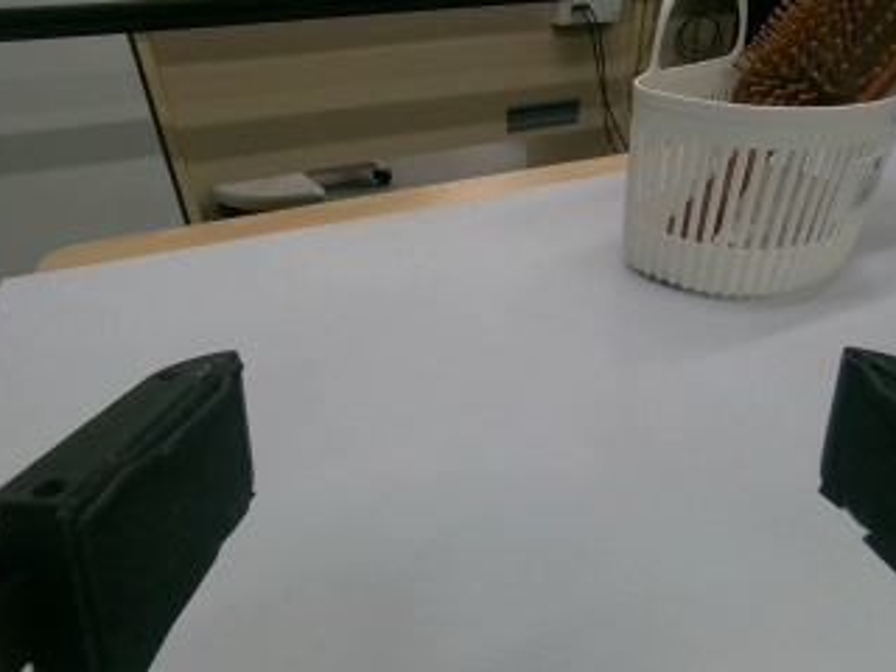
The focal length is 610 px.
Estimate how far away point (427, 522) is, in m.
0.209
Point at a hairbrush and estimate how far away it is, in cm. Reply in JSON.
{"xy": [830, 51], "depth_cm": 32.7}
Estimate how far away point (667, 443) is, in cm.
23.7
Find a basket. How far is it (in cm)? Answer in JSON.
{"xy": [751, 177], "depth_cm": 28.1}
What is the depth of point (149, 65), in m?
1.188
